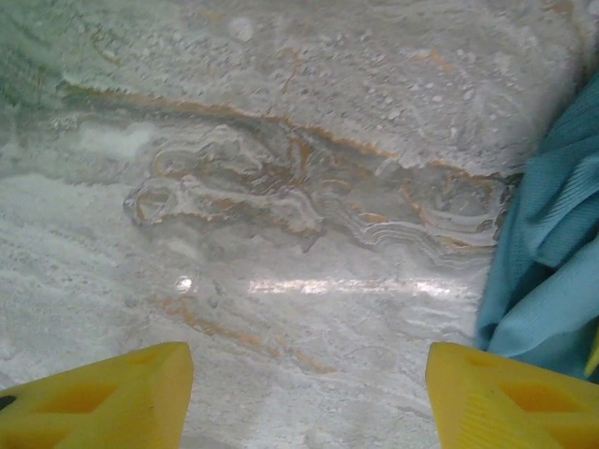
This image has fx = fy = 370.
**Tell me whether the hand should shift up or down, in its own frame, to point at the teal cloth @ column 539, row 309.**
Move down.

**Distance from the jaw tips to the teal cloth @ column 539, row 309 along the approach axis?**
Still 0.091 meters.

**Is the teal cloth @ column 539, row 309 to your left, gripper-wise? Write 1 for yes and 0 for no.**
0

